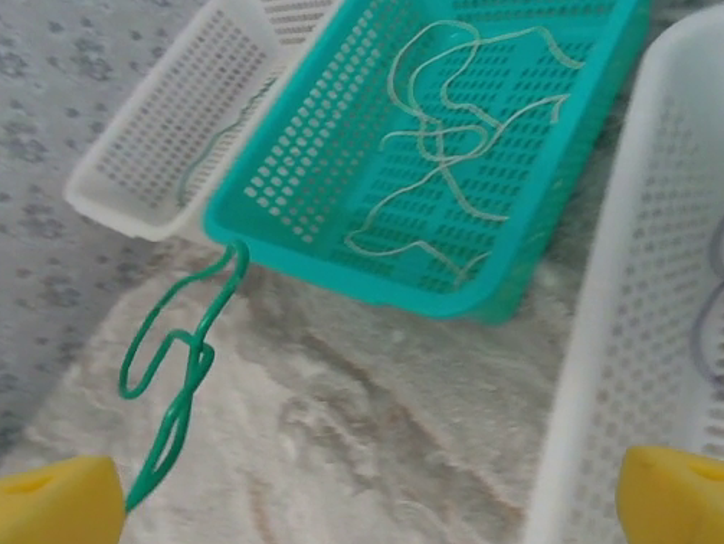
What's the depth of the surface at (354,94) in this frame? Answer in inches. 20.1 in
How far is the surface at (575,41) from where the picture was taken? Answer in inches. 18.8 in
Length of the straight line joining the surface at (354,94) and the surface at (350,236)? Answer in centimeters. 13.2 cm
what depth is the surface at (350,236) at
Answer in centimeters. 49.5 cm
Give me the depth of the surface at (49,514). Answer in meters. 0.076 m
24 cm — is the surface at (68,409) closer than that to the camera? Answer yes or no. no
